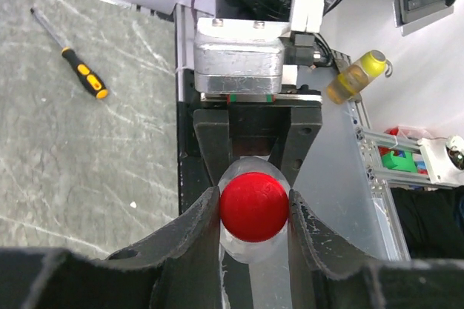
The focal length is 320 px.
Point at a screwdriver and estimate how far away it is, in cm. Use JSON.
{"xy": [91, 81], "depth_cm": 53.0}
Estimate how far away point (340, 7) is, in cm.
105.2
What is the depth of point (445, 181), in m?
0.997
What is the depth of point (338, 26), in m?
1.143
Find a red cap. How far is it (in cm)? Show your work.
Pixel: (254, 201)
Edges: (254, 172), (254, 241)
Apparent span = 241 - 172 = 69 px
Real span ≈ 3.0 cm
Distance from the camera = focal length × real span / apparent span = 320 × 3.0 / 69 = 13.9 cm
